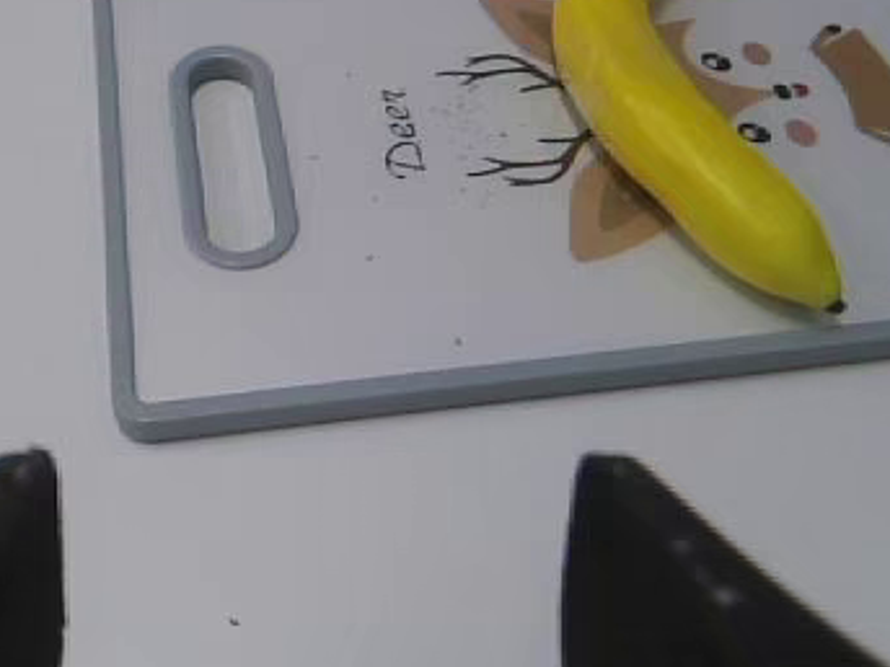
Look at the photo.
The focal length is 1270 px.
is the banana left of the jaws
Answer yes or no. No
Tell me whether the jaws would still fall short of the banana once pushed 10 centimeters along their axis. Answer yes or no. Yes
